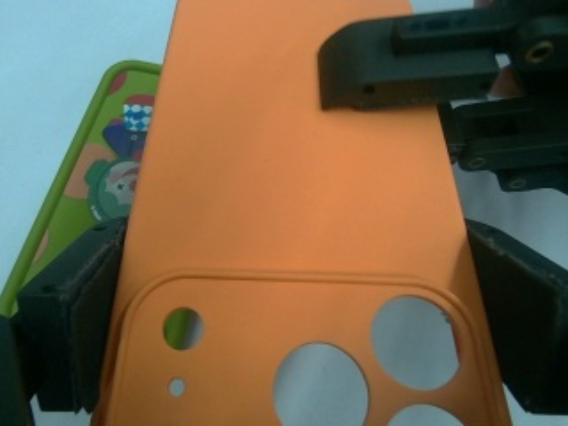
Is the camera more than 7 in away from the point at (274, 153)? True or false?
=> False.
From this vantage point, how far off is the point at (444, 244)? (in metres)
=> 0.081 m.
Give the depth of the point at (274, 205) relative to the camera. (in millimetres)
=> 78 mm.
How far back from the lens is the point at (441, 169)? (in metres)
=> 0.086 m.
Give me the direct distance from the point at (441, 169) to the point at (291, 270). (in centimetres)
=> 4.0 cm.
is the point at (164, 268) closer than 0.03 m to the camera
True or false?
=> False.
